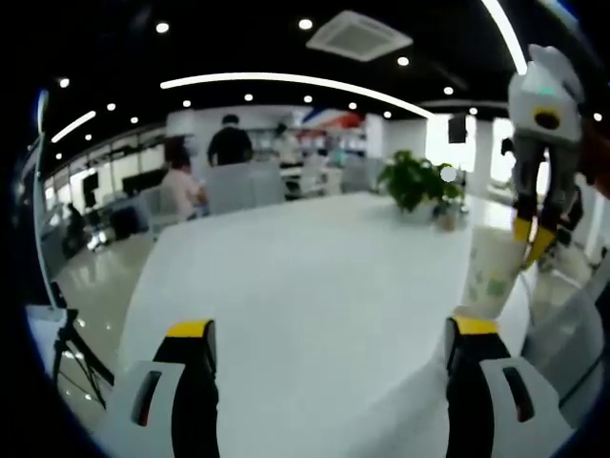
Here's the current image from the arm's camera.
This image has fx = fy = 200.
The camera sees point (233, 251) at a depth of 23.0 in.
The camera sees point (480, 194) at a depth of 162.2 in.
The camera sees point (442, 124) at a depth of 179.9 in.
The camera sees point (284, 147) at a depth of 182.9 in.
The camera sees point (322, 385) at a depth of 8.6 in.
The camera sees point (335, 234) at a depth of 27.9 in.
